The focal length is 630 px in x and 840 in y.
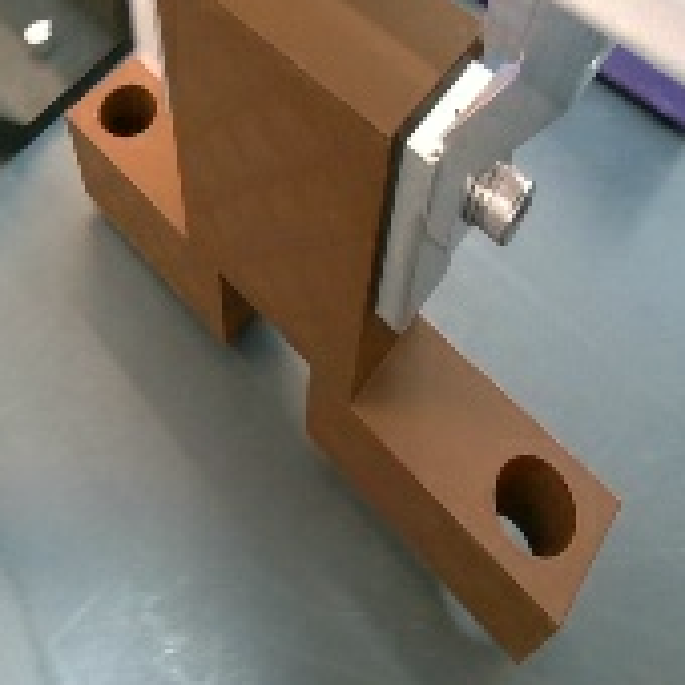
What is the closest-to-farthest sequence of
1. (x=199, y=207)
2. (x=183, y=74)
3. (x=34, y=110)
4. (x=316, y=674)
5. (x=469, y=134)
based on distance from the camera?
1. (x=469, y=134)
2. (x=183, y=74)
3. (x=199, y=207)
4. (x=316, y=674)
5. (x=34, y=110)

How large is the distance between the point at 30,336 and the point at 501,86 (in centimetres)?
16.8

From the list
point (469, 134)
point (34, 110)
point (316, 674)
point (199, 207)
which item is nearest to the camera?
point (469, 134)

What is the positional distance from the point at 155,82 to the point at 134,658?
0.130 meters

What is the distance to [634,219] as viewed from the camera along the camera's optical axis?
0.252 metres

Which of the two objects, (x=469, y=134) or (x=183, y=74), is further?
(x=183, y=74)

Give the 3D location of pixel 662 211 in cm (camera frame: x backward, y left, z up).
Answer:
(-25.6, -12.2, 3.8)

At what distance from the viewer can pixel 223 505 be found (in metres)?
0.189

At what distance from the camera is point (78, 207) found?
0.223 metres

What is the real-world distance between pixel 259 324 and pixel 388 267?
10.3 centimetres

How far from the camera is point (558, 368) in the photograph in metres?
0.223

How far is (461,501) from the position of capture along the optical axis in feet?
0.478

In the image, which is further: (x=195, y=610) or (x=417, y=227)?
(x=195, y=610)

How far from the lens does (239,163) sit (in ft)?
0.417

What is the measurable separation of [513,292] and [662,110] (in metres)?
0.097

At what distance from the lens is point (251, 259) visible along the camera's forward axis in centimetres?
14.4

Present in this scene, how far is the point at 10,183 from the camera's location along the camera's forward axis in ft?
0.733

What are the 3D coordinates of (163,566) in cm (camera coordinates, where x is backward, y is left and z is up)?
(-18.0, 5.2, -4.9)

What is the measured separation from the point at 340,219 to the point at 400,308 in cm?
1.8

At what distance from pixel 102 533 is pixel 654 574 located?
0.164m

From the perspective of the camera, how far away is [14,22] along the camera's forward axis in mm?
247

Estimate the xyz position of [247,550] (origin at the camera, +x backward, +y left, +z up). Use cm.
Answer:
(-18.5, 2.8, -4.6)

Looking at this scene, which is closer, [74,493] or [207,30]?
[207,30]
